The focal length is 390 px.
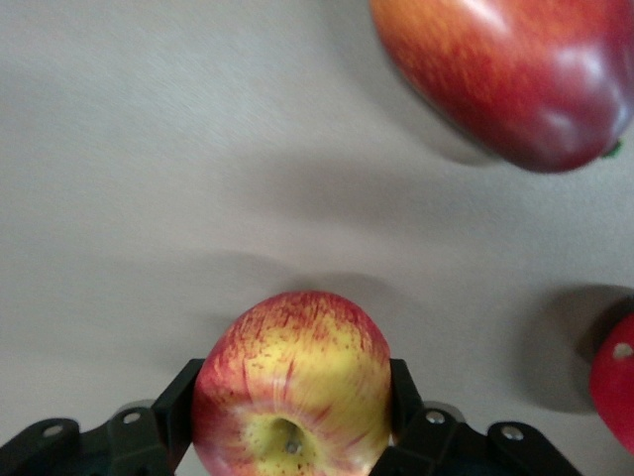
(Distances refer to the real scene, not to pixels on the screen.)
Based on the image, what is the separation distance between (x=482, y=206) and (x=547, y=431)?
0.458 ft

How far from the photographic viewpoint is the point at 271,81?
173 mm

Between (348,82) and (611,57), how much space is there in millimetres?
96

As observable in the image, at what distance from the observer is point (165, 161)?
0.182 metres

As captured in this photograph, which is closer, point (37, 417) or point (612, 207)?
point (612, 207)

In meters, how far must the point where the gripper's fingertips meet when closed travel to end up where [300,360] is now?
0.051

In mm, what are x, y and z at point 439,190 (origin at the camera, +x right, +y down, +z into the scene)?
(58, -25, 185)

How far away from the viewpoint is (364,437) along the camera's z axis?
0.389 feet

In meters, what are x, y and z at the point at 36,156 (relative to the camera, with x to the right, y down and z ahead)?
(-0.136, -0.041, 0.182)

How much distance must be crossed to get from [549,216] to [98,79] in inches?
8.79

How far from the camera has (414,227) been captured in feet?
0.623

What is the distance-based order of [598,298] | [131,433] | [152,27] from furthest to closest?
[598,298] > [152,27] > [131,433]

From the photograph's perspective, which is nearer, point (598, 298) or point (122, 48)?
point (122, 48)

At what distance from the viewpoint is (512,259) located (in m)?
0.193

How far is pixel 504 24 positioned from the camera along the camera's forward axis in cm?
12.0

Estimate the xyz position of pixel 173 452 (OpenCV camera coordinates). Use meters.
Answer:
(-0.046, 0.067, 0.121)

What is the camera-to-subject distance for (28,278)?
197 millimetres

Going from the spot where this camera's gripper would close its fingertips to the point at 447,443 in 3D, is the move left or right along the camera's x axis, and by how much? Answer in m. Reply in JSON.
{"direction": "right", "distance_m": 0.043}

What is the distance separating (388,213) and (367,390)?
9.3 centimetres

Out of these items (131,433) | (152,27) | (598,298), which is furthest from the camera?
(598,298)

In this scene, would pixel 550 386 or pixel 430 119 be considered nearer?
pixel 430 119

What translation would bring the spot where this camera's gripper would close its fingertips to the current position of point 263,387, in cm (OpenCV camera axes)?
(-0.7, -1.8, -4.6)

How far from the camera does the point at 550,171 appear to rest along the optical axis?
0.149 metres

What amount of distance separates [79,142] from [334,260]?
0.134 meters

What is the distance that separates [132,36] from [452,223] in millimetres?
171

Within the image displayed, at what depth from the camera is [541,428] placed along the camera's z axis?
218mm

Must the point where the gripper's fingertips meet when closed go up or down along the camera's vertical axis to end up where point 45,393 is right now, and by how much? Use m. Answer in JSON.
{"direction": "down", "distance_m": 0.023}
